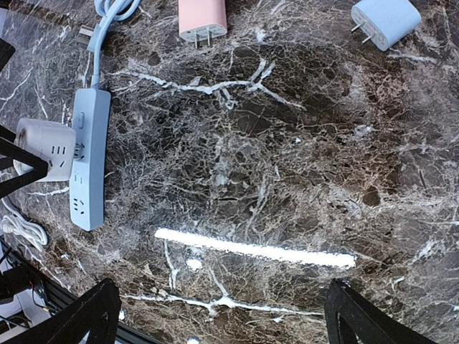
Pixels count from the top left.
Prompt: Which way, left or right in the camera's view, would the pale blue plug at (x=385, y=20) move if kicked on the side turned away from the pink plug at (x=203, y=18)?
Response: left

Prompt: If I crop a thin strip at a time from the left side, which of the pink plug at (x=203, y=18) or the pale blue plug at (x=385, y=20) stays in the picture longer?
Response: the pale blue plug

